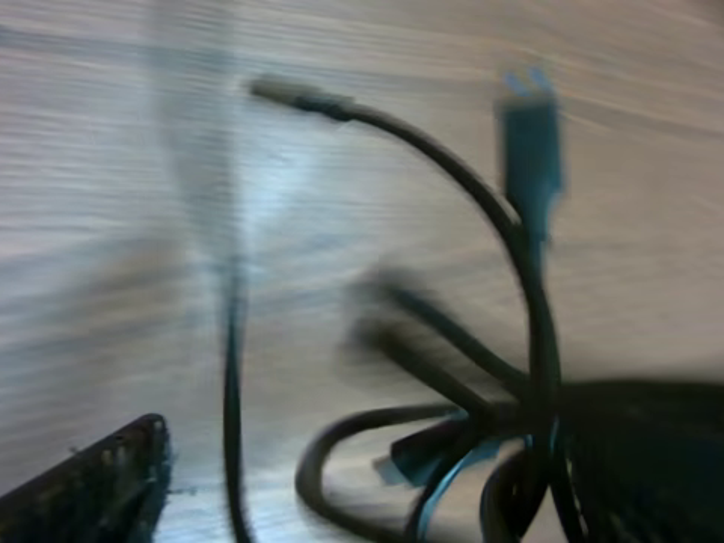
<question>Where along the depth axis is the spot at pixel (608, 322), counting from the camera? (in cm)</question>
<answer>about 34.0 centimetres</answer>
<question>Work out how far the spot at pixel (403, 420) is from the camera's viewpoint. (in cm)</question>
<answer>about 28.4 centimetres</answer>
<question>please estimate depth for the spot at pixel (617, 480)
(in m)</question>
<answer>about 0.077 metres</answer>
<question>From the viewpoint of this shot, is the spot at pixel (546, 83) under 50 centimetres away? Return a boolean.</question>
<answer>true</answer>
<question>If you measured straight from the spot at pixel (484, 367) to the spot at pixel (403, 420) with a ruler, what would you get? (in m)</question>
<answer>about 0.062 metres</answer>
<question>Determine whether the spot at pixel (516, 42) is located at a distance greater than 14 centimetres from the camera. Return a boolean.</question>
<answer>true</answer>
